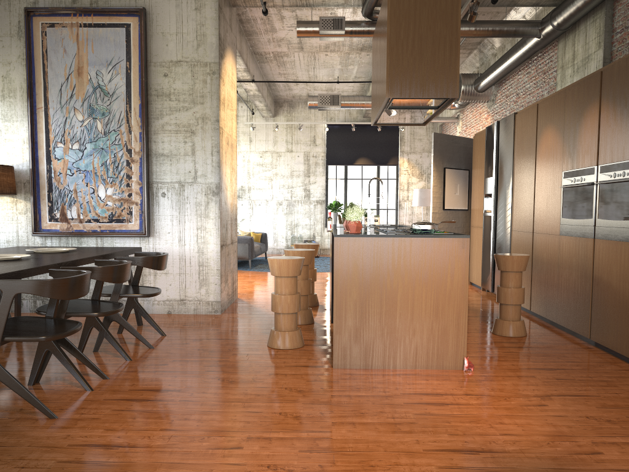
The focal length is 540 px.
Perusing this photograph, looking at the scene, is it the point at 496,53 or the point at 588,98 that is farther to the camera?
the point at 496,53

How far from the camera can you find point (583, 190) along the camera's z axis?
6.24m

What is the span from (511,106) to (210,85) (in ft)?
22.2

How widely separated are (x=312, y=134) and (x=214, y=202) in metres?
11.5

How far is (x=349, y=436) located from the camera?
11.7 ft

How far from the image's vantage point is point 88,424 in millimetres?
3728

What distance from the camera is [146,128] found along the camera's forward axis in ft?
24.5

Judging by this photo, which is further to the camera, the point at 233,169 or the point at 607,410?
the point at 233,169

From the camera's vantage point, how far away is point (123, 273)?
16.1 ft

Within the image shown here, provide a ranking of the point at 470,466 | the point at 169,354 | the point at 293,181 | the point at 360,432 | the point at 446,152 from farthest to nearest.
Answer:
1. the point at 293,181
2. the point at 446,152
3. the point at 169,354
4. the point at 360,432
5. the point at 470,466

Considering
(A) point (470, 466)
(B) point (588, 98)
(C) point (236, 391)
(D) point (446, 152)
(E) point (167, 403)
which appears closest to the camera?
(A) point (470, 466)

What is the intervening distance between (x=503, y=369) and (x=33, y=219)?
21.0 ft

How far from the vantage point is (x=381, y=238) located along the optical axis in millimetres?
5011

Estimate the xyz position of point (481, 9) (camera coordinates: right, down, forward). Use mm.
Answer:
(3125, -4571, 10203)

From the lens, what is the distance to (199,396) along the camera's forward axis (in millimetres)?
4312

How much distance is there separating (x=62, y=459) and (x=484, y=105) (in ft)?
41.1

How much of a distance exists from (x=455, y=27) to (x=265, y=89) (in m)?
11.6

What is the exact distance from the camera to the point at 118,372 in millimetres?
4955

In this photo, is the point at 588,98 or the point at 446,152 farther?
the point at 446,152

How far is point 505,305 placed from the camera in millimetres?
6515

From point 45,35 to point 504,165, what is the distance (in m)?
7.14

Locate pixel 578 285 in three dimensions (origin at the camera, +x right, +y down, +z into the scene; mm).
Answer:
(3072, 371, 6340)

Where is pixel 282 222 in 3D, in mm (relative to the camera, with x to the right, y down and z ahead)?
(-1114, -1063, 18812)
